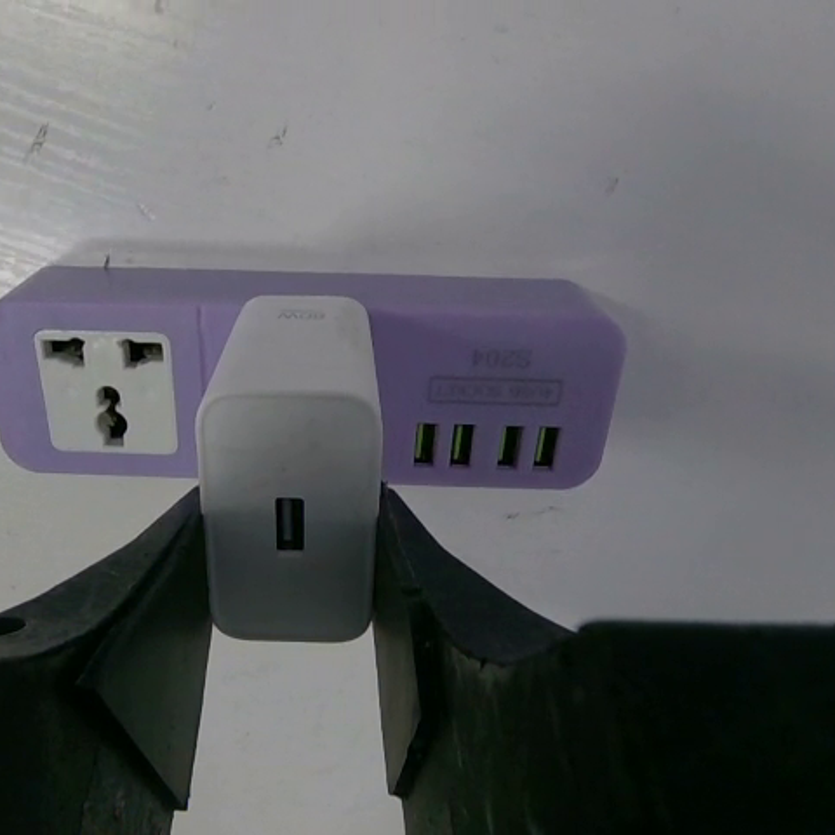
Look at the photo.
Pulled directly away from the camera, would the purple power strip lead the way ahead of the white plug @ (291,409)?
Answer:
Yes
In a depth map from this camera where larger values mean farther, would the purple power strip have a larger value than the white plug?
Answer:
Yes
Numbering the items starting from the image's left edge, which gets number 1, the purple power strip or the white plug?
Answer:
The white plug
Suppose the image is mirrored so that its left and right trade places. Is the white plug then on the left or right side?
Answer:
Right
